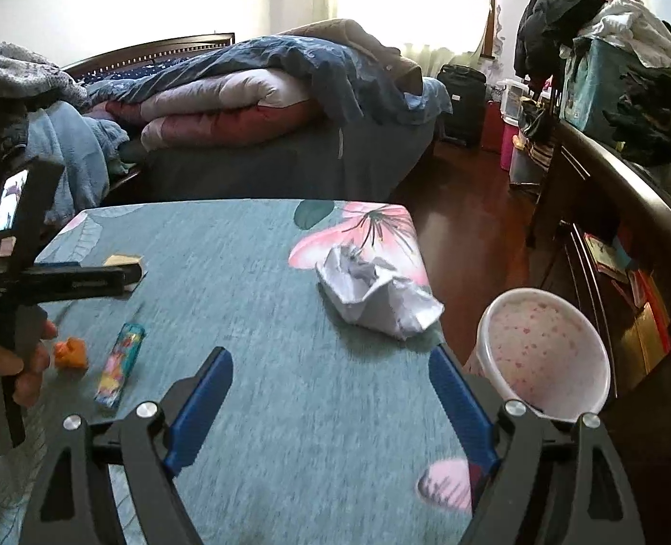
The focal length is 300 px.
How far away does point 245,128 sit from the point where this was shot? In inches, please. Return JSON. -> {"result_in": 20}
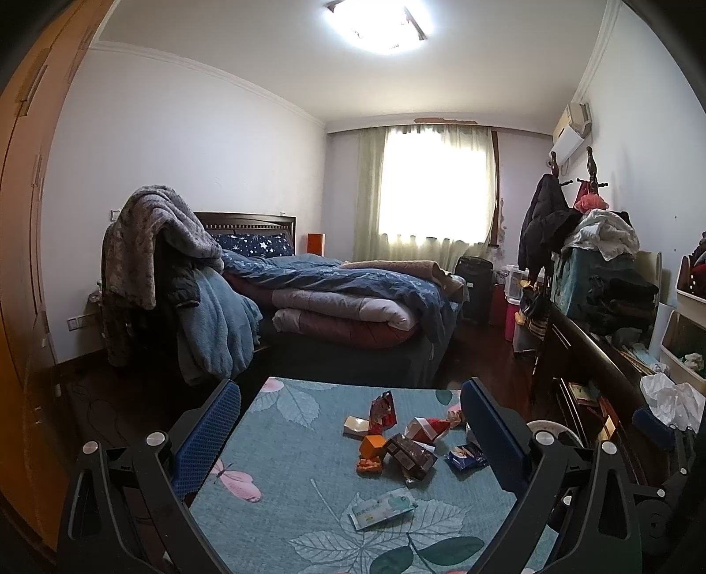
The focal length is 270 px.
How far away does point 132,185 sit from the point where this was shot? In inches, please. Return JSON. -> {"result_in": 56}
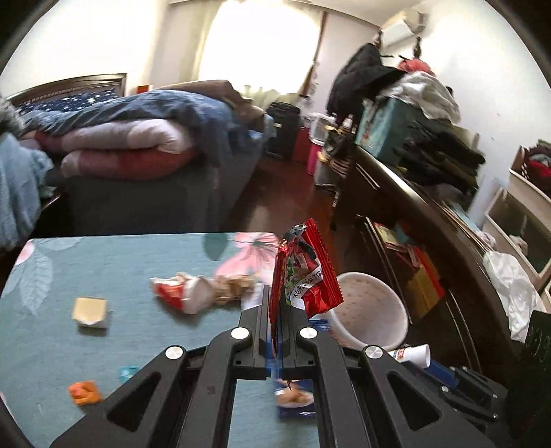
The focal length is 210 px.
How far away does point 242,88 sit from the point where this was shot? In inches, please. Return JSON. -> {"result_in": 93}
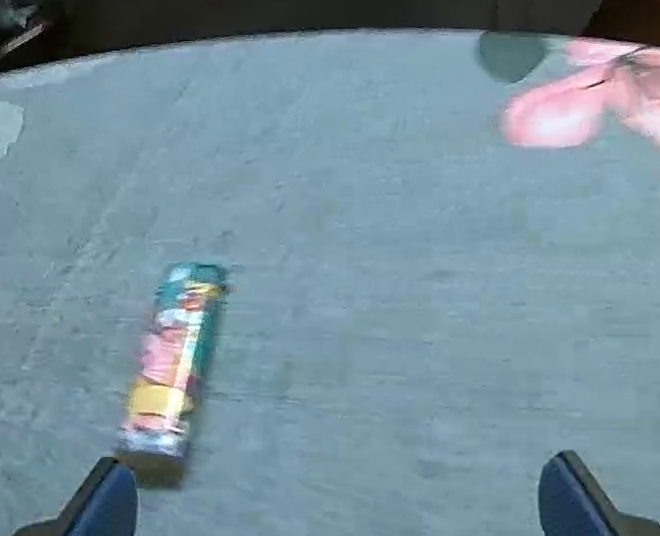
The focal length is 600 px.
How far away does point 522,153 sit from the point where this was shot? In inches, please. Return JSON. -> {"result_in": 10}
